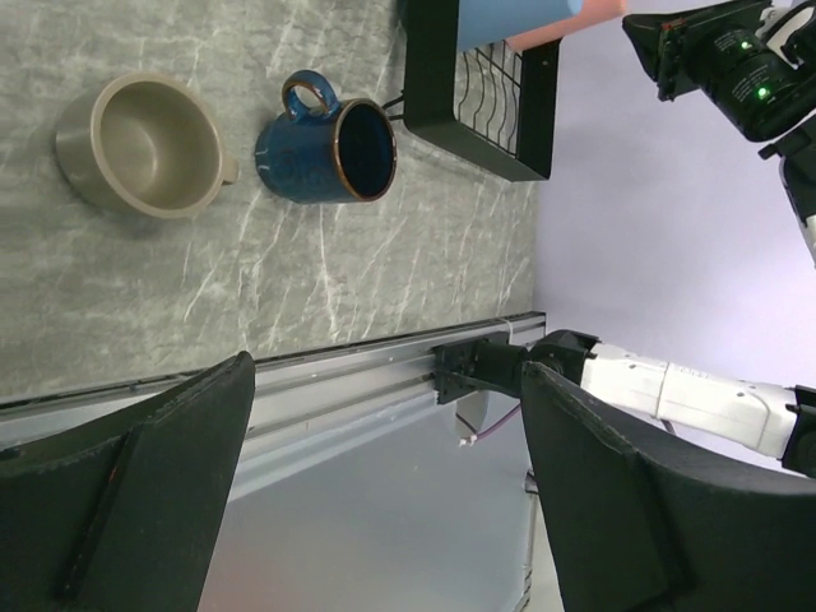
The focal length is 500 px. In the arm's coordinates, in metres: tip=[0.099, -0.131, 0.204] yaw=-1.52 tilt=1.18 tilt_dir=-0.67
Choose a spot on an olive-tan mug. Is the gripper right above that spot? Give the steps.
Olive-tan mug: at (140, 147)
Spot straight below the gripper: (69, 317)
Gap right in the picture ≈ 0.036 m
Gap up in the picture ≈ 0.090 m
Picture right, in the arm's axes = (cos(yaw), sin(yaw)) = (cos(-1.52), sin(-1.52)) = (0.051, -0.999)
Picture up, in the arm's axes = (-sin(yaw), cos(yaw)) = (0.999, 0.051)
Move = gap right × picture right + gap up × picture up = 0.036 × (0.051, -0.999) + 0.090 × (0.999, 0.051) = (0.092, -0.031) m
Goal = tip + move = (0.099, -0.131) + (0.092, -0.031) = (0.191, -0.162) m
Distance to move = √(0.092² + (-0.031)²) = 0.097 m
Lined up (within 0.02 m)? 0.097 ≥ 0.02, so no
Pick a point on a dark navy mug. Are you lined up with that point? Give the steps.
Dark navy mug: at (333, 152)
Spot straight below the gripper: (69, 317)
Gap right in the picture ≈ 0.113 m
Gap up in the picture ≈ 0.093 m
Picture right, in the arm's axes = (cos(yaw), sin(yaw)) = (cos(-1.52), sin(-1.52)) = (0.051, -0.999)
Picture up, in the arm's axes = (-sin(yaw), cos(yaw)) = (0.999, 0.051)
Move = gap right × picture right + gap up × picture up = 0.113 × (0.051, -0.999) + 0.093 × (0.999, 0.051) = (0.099, -0.108) m
Goal = tip + move = (0.099, -0.131) + (0.099, -0.108) = (0.198, -0.239) m
Distance to move = √(0.099² + (-0.108)²) = 0.147 m
Lined up (within 0.02 m)? 0.147 ≥ 0.02, so no
